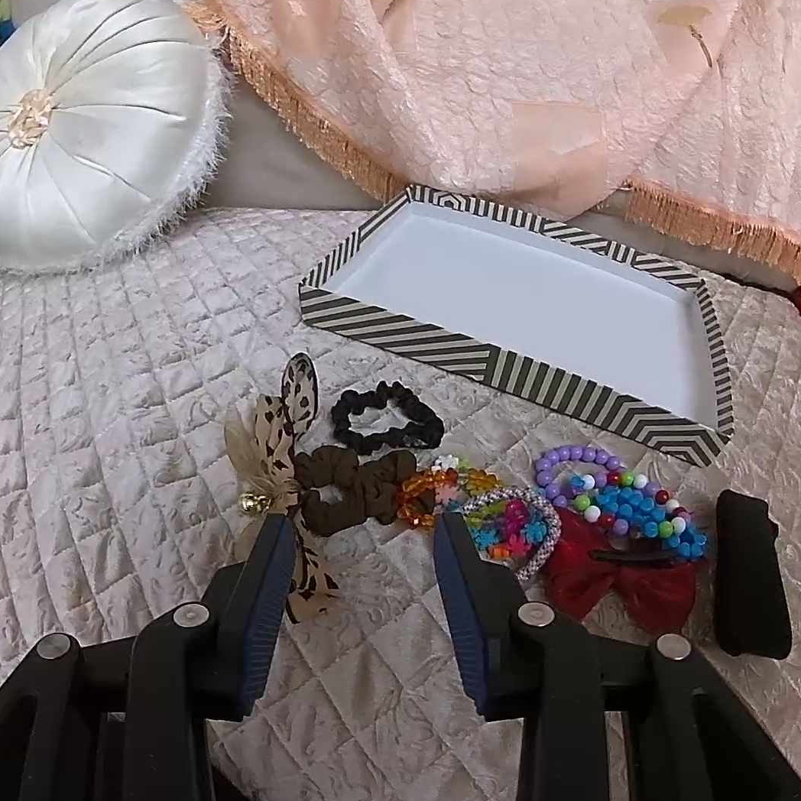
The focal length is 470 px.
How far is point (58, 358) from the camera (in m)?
0.342
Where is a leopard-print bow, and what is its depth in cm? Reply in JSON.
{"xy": [261, 449], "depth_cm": 25.4}
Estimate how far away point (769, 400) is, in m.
0.318
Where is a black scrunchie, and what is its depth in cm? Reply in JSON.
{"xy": [423, 432], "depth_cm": 26.9}
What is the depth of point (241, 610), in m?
0.079
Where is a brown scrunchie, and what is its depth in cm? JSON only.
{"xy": [371, 487], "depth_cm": 23.8}
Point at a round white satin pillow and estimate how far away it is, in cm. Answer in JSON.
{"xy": [95, 115], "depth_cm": 35.2}
